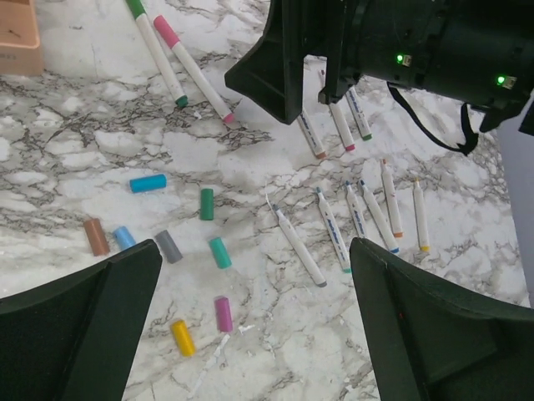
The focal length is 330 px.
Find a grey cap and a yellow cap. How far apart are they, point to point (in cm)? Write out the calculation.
Grey cap: at (163, 238), depth ≈ 29.7 cm
Yellow cap: at (178, 327), depth ≈ 29.1 cm
Gap in the image plane ≈ 8.1 cm
Depth gap = 29.7 − 29.1 = 0.6 cm
Distance = √(gap in the image plane² + depth gap²) = √(8.1² + 0.6²) = 8.1 cm
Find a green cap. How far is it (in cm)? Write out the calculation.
Location: (221, 256)
Edges: (214, 239), (226, 268)
Size in pixels = √((226 − 214)² + (268 − 239)²) = 31 px
Real size ≈ 3.0 cm
Depth = focal length × real size / size in pixels = 330 × 3.0 / 31 = 31.9 cm
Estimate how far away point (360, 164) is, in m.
0.450
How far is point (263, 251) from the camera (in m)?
0.355
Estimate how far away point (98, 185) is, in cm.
28.1
